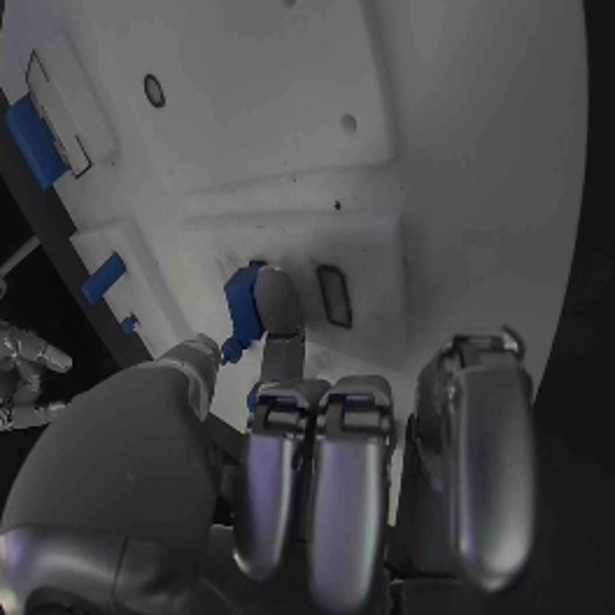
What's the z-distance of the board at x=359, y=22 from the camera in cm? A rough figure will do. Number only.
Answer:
7
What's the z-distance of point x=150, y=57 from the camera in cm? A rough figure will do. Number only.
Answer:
10
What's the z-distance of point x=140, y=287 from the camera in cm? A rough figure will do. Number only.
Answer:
23
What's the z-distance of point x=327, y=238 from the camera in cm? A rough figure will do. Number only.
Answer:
11
